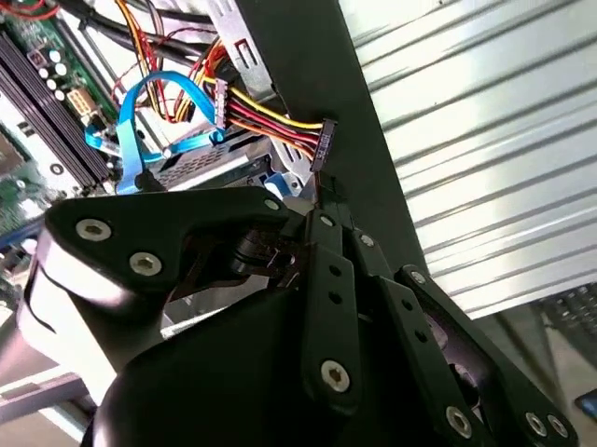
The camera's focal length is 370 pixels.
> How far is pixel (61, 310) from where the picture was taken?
Somewhere near 2.7 inches.
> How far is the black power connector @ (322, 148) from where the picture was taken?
Somewhere near 6.1 inches.
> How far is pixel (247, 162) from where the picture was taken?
Somewhere near 8.0 inches.
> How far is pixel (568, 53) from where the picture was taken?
Somewhere near 12.4 inches.
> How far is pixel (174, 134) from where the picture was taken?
Somewhere near 13.1 inches.
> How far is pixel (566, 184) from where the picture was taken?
Somewhere near 15.1 inches.
